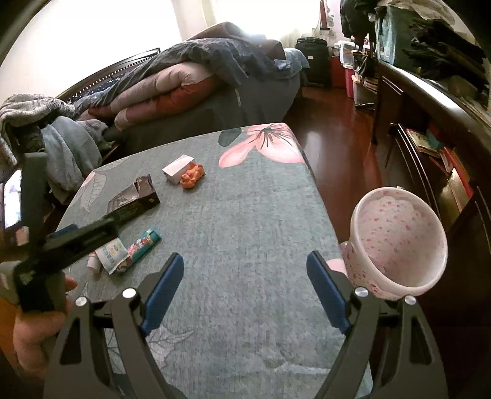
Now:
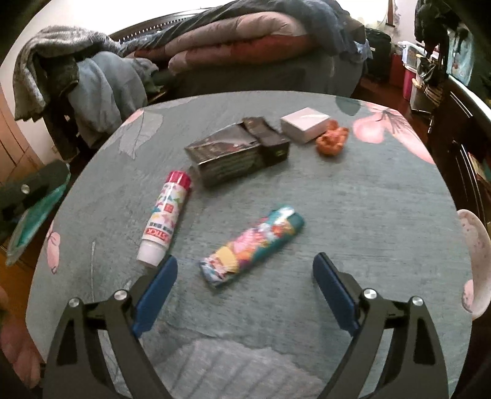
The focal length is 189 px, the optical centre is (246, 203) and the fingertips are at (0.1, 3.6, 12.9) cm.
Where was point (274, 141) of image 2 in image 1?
[146, 193]
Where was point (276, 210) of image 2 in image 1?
[146, 231]
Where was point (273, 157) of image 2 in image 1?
[149, 202]
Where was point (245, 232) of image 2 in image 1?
[131, 246]
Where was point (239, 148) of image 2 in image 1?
[128, 201]
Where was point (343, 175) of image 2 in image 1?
[195, 200]
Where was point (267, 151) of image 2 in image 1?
[143, 201]
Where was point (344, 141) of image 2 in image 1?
[199, 174]
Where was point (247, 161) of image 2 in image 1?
[133, 208]
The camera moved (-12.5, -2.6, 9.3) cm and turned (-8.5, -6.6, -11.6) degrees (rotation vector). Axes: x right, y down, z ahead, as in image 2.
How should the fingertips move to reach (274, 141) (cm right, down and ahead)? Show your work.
Match in image 1: (146, 193)
Lens distortion: too large to triangulate
Depth ≈ 16.2 cm
Right of the camera ≈ 2.5 cm
Down from the camera ≈ -5.6 cm
Offset = (right, down, depth) - fingertips = (2.5, -5.6, 16.2) - (0.1, 3.6, 12.9) = (2.4, -9.2, 3.3) cm
Between the fingers? no
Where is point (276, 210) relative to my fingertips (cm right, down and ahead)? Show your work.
Match in image 1: (146, 231)
Lens distortion: too large to triangulate
Depth ≈ 13.6 cm
Right of the camera = (x - centre x) · depth / focal length = (276 - 246) · 13.6 / 189 = 2.2 cm
Down from the camera = (y - centre y) · depth / focal length = (210 - 203) · 13.6 / 189 = 0.5 cm
Offset = (right, down, depth) - fingertips = (2.2, 0.5, 13.6) - (0.1, 3.6, 12.9) = (2.1, -3.1, 0.7) cm
Between the fingers? no
